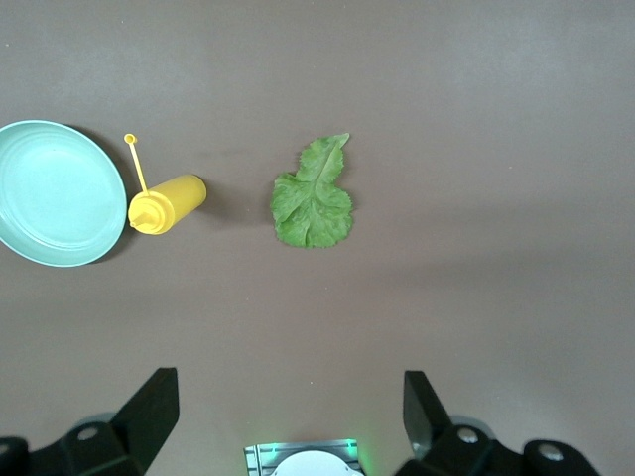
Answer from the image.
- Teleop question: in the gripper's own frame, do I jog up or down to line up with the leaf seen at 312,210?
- up
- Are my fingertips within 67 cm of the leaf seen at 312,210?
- yes
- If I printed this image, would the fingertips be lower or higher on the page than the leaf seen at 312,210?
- lower
